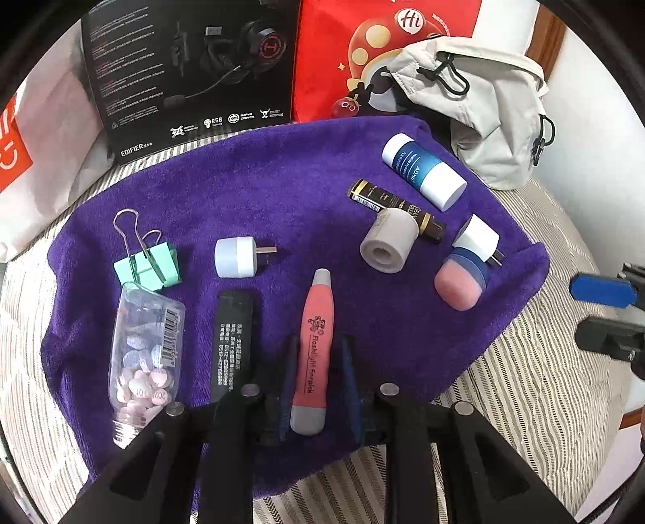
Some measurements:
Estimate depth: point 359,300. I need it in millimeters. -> approx. 144 millimeters
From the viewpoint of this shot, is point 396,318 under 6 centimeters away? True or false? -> false
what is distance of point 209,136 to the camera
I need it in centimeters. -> approx. 22 centimeters
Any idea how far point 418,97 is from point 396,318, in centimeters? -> approx. 21 centimeters
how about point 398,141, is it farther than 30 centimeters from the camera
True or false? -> false
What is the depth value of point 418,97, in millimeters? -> approx. 181 millimeters
